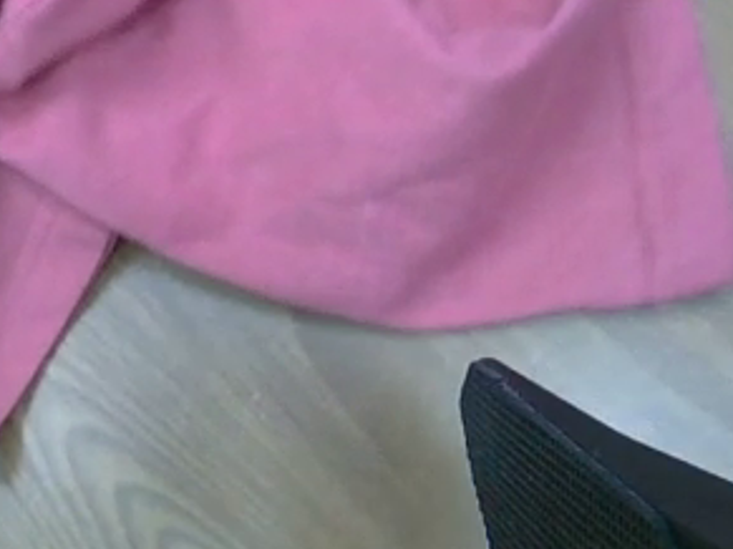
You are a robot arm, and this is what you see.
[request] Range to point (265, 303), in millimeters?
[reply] 256 millimeters
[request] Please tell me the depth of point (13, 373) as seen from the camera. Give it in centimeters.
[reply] 25 centimeters
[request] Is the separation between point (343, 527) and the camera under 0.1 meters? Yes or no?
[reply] no
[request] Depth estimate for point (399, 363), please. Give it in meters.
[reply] 0.25 meters
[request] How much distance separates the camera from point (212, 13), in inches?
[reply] 10 inches
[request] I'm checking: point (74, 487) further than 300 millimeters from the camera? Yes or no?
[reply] no
